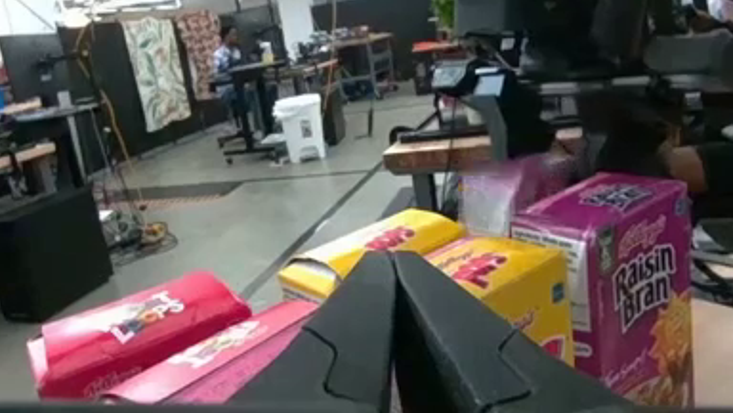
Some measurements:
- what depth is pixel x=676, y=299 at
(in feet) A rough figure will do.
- 1 foot
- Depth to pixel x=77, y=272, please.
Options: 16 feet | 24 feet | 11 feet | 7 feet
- 11 feet
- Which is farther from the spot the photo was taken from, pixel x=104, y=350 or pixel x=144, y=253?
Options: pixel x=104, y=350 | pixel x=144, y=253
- pixel x=144, y=253
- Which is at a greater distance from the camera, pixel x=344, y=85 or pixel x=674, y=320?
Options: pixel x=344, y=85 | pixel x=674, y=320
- pixel x=344, y=85
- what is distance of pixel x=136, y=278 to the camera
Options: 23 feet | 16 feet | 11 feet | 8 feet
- 11 feet
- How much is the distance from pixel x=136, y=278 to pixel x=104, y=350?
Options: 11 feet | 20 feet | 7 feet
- 11 feet
